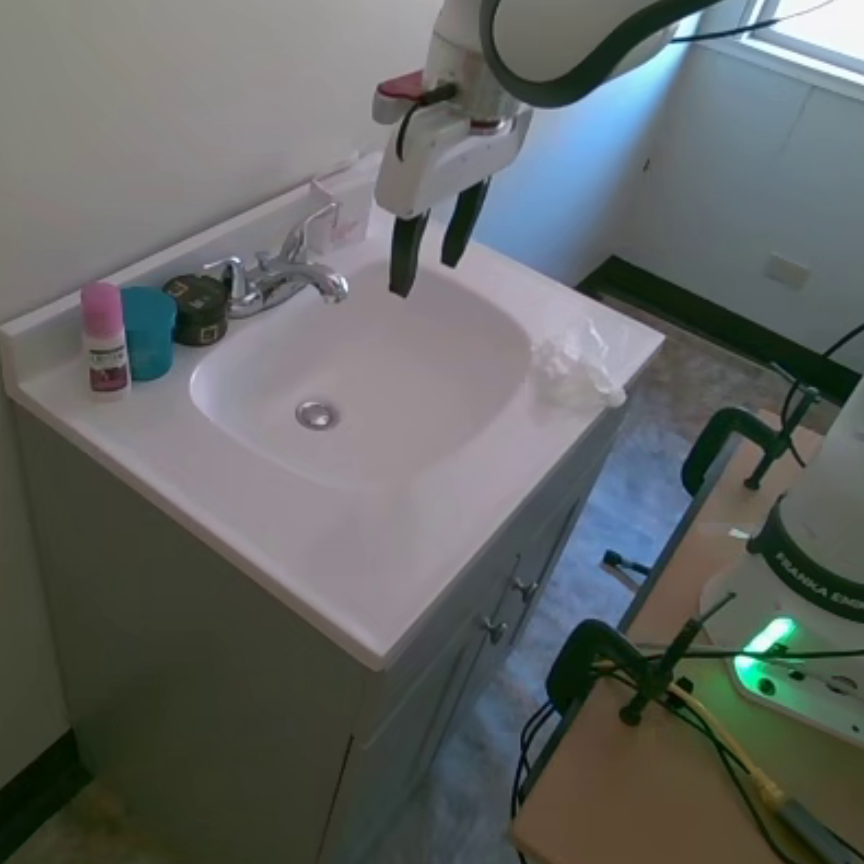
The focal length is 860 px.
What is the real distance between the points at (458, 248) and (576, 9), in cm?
32.9
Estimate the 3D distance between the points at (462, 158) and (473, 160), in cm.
2.3
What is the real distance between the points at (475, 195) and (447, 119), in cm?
13.5
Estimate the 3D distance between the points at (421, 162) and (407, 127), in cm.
2.9
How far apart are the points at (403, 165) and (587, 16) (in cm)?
18.7
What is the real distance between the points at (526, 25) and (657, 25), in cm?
7.8
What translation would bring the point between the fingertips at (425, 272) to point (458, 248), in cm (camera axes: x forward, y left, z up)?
1.3, -3.3, 2.6
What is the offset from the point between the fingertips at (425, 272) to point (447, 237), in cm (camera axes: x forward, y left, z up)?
1.5, -2.3, 3.7
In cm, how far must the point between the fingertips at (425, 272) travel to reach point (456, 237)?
4.8
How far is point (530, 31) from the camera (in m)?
0.536
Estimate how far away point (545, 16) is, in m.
0.528
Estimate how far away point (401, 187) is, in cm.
67.8
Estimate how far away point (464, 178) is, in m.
0.742
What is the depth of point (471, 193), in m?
0.802
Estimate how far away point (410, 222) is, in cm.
73.5
